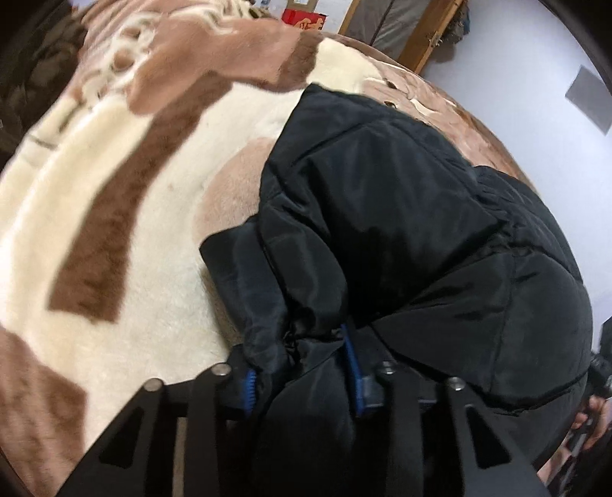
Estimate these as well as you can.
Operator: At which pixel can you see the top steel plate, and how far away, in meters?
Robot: I can't find the top steel plate in this picture.
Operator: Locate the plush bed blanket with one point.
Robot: column 115, row 184
